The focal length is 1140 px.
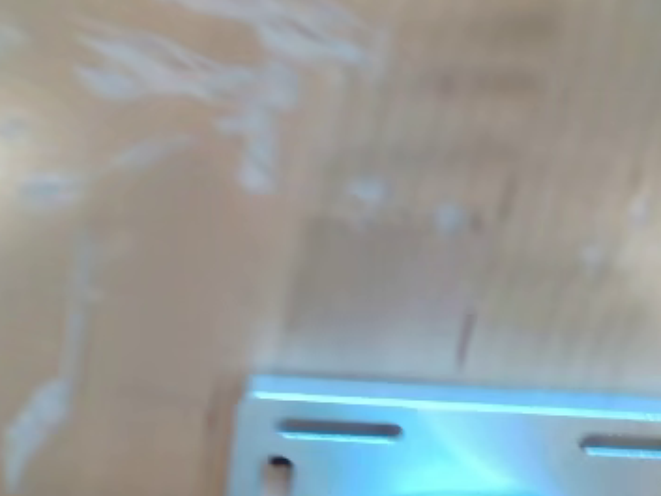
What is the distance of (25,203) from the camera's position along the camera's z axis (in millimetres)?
243

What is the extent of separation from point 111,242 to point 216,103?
0.040 meters

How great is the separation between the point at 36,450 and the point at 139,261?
62 mm

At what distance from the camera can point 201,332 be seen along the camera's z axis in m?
0.263

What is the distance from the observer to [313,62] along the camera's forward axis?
0.231 meters

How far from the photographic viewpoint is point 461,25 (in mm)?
229

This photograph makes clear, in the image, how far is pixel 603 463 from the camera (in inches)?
11.22

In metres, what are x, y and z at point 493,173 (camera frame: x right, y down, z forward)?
(0.035, -0.016, 0.246)

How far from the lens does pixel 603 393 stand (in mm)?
281

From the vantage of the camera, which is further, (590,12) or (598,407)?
(598,407)

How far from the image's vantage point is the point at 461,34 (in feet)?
0.754

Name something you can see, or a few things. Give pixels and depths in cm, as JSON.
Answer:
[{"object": "silver mounting plate", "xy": [485, 455], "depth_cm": 28.1}]

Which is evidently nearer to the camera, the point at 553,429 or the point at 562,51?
the point at 562,51

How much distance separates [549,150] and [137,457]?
0.410ft

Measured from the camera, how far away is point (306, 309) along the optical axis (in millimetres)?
261

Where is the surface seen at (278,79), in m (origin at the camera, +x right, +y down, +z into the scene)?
(-0.011, -0.034, 0.232)

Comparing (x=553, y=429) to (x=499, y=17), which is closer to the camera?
(x=499, y=17)

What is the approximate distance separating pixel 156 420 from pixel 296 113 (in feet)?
0.288
